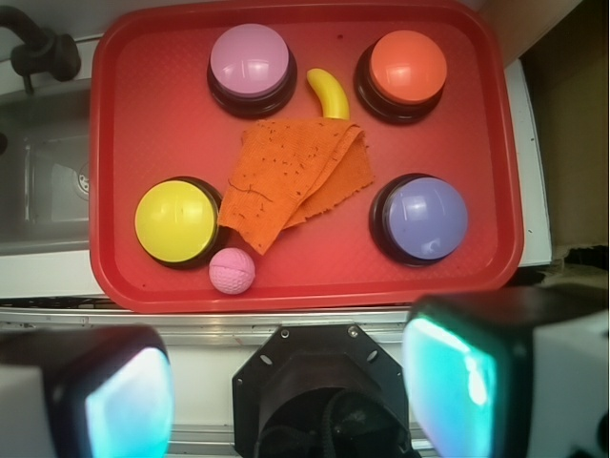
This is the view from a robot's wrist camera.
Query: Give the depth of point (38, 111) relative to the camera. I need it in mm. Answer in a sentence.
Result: Measured from the camera, point (38, 111) is 317 millimetres away.
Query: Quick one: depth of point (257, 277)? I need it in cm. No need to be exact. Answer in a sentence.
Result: Along the camera's viewing axis, point (257, 277) is 29 centimetres out.
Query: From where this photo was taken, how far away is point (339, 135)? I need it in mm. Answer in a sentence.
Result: The camera is separated from point (339, 135) by 273 millimetres.
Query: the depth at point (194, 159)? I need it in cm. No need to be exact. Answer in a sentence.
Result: The range from the camera to point (194, 159) is 30 centimetres.
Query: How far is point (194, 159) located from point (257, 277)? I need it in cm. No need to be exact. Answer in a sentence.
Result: distance from point (194, 159) to point (257, 277) is roughly 13 centimetres
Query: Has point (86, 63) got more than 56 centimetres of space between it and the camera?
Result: no
